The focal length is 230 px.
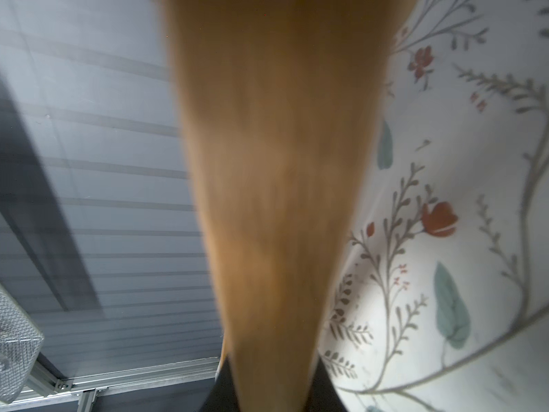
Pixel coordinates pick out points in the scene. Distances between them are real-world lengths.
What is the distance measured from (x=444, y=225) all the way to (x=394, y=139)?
4.9 centimetres

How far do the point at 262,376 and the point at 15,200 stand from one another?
0.362m

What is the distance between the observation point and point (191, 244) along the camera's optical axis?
0.381 m

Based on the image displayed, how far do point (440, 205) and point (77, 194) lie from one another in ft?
1.167

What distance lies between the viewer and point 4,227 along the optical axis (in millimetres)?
290

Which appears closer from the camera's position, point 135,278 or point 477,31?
point 477,31

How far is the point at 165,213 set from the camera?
0.323m

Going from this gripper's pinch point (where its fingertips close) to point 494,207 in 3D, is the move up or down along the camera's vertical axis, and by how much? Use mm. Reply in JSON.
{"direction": "up", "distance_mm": 49}

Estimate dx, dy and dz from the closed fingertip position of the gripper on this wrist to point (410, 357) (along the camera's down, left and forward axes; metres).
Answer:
(0.017, -0.062, 0.012)

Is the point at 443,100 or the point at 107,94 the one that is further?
the point at 107,94

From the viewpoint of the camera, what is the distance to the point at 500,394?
0.251 ft

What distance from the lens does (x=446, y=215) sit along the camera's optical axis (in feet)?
0.313

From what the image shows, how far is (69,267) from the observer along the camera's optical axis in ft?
1.192

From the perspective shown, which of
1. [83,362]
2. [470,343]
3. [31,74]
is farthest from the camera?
[83,362]

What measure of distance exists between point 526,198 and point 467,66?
0.053 meters

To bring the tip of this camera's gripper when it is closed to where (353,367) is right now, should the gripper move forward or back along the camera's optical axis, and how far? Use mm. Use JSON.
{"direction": "forward", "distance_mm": 48}

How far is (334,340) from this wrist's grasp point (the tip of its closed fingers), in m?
0.089

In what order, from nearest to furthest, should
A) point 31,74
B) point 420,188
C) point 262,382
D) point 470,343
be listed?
point 262,382
point 470,343
point 420,188
point 31,74

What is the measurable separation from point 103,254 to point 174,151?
218 millimetres

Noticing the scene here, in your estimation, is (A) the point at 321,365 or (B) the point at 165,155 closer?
(A) the point at 321,365

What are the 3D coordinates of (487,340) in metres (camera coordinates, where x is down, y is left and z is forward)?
(0.044, -0.074, 0.080)

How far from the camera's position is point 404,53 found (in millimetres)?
119

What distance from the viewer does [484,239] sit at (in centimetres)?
8.3

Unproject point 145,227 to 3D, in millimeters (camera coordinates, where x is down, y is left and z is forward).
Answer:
(28, 186, 334)

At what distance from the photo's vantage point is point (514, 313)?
0.242 feet

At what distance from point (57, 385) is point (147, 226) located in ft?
2.321

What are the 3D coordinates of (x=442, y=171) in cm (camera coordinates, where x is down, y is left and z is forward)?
(-1.4, -7.2, 9.8)
